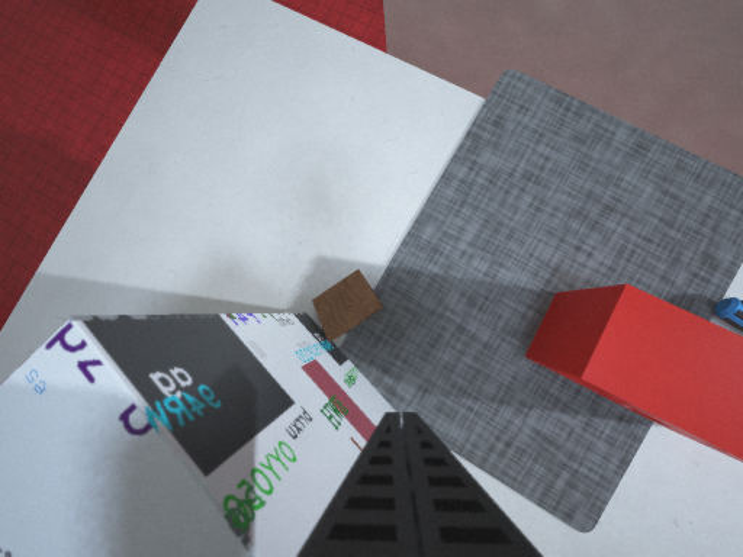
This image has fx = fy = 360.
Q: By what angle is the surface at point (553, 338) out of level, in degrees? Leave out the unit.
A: 90
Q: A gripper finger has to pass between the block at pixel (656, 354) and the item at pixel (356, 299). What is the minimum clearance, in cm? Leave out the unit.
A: 13
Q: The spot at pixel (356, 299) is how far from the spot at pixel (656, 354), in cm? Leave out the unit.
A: 21
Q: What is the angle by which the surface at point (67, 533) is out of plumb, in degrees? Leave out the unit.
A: 90
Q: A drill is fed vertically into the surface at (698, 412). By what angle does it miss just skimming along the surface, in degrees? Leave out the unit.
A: 90
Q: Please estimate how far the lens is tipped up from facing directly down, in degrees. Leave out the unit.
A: 8
